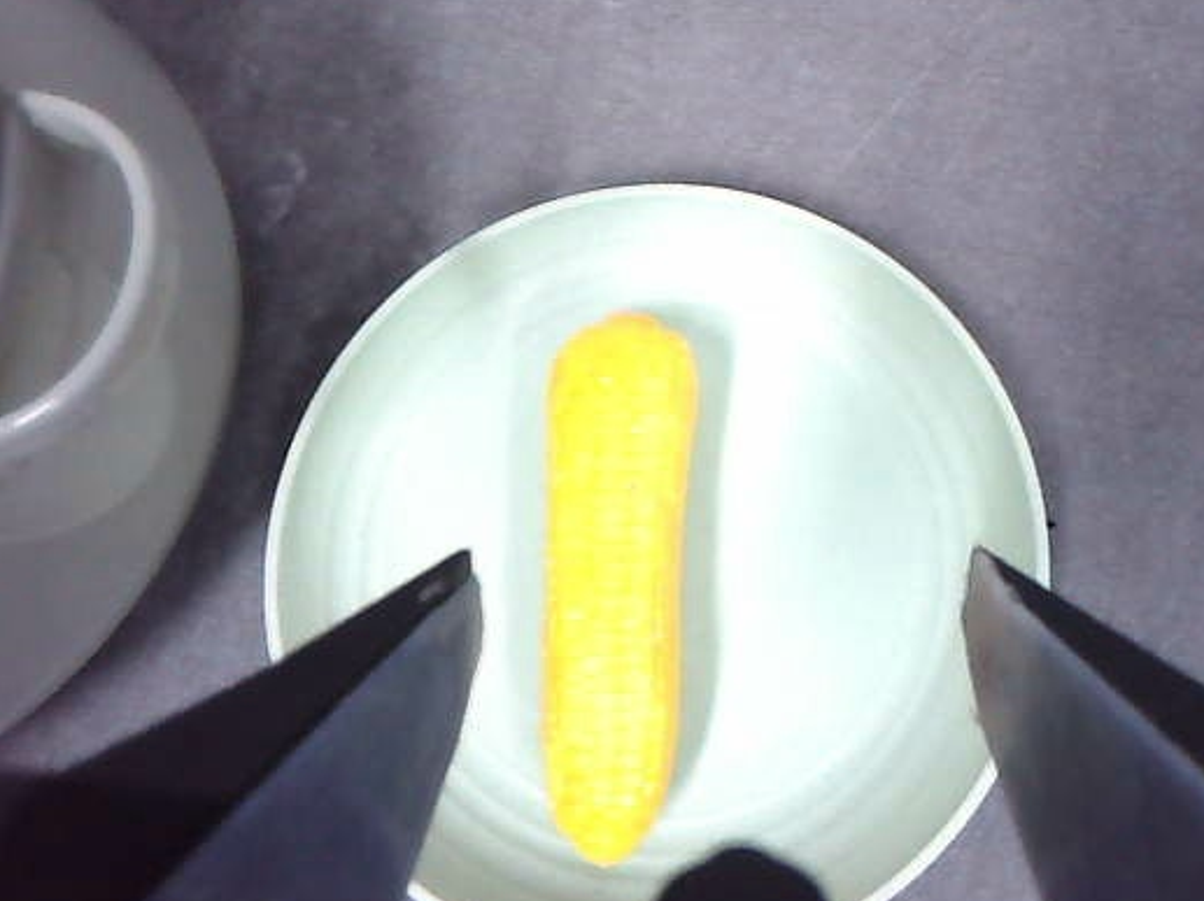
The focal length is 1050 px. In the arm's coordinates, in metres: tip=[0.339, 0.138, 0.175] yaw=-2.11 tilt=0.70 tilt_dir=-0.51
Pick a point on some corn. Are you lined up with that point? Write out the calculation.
Corn: at (615, 576)
Spot straight below the gripper: (730, 658)
Offset right in the picture ≈ -0.028 m
Offset up in the picture ≈ 0.016 m
Picture right, in the arm's axes = (cos(yaw), sin(yaw)) = (cos(-2.11), sin(-2.11)) = (-0.513, -0.858)
Picture up, in the arm's axes = (-sin(yaw), cos(yaw)) = (0.858, -0.513)
Move = offset right · picture right + offset up · picture up = -0.028 · (-0.513, -0.858) + 0.016 · (0.858, -0.513) = (0.028, 0.016) m
Goal = tip + move = (0.339, 0.138) + (0.028, 0.016) = (0.367, 0.154) m
Length of the move = √(0.028² + 0.016²) = 0.032 m
Lined up (within 0.02 m)? 0.032 ≥ 0.02, so no
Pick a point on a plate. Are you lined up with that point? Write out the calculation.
Plate: at (893, 424)
Spot straight below the gripper: (730, 658)
Offset right in the picture ≈ 0.045 m
Offset up in the picture ≈ 0.063 m
Picture right, in the arm's axes = (cos(yaw), sin(yaw)) = (cos(-2.11), sin(-2.11)) = (-0.513, -0.858)
Picture up, in the arm's axes = (-sin(yaw), cos(yaw)) = (0.858, -0.513)
Move = offset right · picture right + offset up · picture up = 0.045 · (-0.513, -0.858) + 0.063 · (0.858, -0.513) = (0.031, -0.071) m
Goal = tip + move = (0.339, 0.138) + (0.031, -0.071) = (0.370, 0.067) m
Length of the move = √(0.031² + (-0.071)²) = 0.077 m
Lined up (within 0.02 m)? 0.077 ≥ 0.02, so no
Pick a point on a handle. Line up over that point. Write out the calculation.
Handle: at (54, 285)
Spot straight below the gripper: (730, 658)
Offset right in the picture ≈ -0.128 m
Offset up in the picture ≈ 0.060 m
Picture right, in the arm's axes = (cos(yaw), sin(yaw)) = (cos(-2.11), sin(-2.11)) = (-0.513, -0.858)
Picture up, in the arm's axes = (-sin(yaw), cos(yaw)) = (0.858, -0.513)
Move = offset right · picture right + offset up · picture up = -0.128 · (-0.513, -0.858) + 0.060 · (0.858, -0.513) = (0.117, 0.079) m
Goal = tip + move = (0.339, 0.138) + (0.117, 0.079) = (0.456, 0.217) m
Length of the move = √(0.117² + 0.079²) = 0.141 m
Lined up to begin with (within 0.02 m)? 0.141 ≥ 0.02, so no
